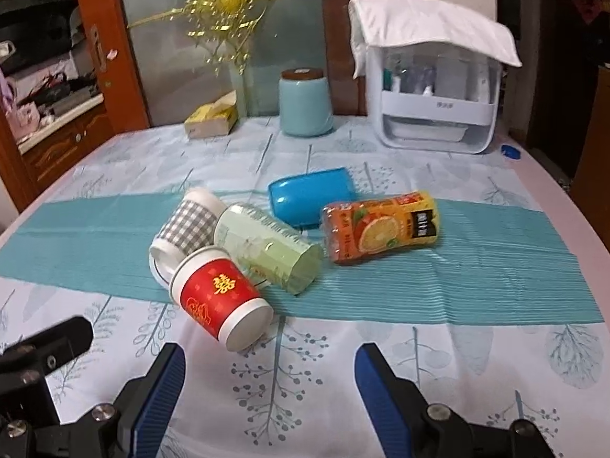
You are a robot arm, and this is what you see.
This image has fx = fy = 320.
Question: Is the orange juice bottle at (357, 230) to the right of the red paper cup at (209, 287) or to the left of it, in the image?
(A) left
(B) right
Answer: B

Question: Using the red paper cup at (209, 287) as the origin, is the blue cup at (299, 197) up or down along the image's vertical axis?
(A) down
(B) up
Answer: B

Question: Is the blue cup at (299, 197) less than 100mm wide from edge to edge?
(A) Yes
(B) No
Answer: A

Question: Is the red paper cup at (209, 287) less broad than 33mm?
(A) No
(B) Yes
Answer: A

